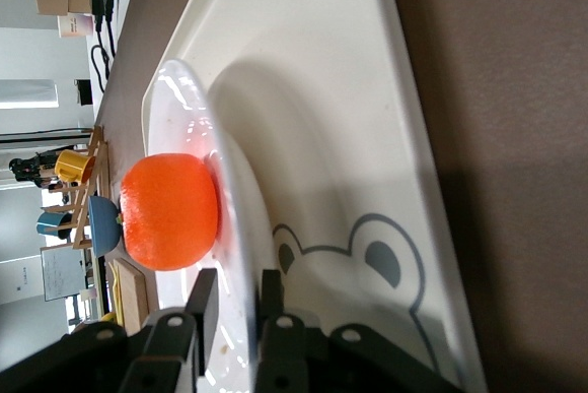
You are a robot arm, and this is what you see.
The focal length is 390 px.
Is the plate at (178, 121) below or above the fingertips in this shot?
Above.
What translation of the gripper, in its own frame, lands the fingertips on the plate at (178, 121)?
Left 4.3 centimetres, up 6.8 centimetres, forward 9.2 centimetres.
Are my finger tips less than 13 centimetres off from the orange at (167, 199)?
Yes.
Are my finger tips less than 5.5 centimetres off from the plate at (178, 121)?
No.
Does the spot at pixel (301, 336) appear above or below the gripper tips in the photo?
Below.
